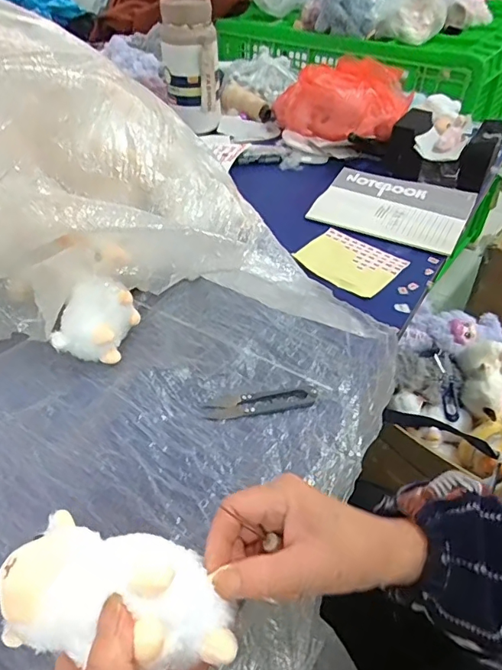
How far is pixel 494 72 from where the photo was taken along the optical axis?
946 mm

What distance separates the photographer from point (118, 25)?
1.159 meters

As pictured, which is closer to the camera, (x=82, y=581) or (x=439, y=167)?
(x=82, y=581)

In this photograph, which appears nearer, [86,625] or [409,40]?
[86,625]

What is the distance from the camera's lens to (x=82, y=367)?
1.530ft

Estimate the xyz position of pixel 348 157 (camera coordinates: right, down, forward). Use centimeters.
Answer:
(16.1, -29.2, 78.7)

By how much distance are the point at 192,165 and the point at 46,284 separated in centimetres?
19.7

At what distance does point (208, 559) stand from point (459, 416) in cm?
63.0

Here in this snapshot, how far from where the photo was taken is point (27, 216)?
1.290 feet

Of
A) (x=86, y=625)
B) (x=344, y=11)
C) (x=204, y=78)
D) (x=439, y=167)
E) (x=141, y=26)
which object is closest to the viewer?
(x=86, y=625)

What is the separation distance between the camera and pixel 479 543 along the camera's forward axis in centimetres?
29.5

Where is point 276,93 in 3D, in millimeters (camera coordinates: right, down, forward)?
(50, -477, 947)

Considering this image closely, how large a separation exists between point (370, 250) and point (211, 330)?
0.254 meters

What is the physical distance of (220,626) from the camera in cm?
25.1

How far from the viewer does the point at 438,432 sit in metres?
0.750

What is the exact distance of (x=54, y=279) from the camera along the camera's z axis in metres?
0.437

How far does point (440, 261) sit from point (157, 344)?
0.367 meters

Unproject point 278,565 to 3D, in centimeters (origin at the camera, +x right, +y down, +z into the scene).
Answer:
(1.5, 12.9, 26.5)

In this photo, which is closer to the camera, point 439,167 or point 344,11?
point 439,167

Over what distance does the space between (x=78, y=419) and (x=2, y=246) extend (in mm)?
174

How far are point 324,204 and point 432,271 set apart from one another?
182mm

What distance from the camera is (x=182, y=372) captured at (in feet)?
1.485

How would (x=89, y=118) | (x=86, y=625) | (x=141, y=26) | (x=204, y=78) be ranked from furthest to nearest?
(x=141, y=26), (x=204, y=78), (x=89, y=118), (x=86, y=625)
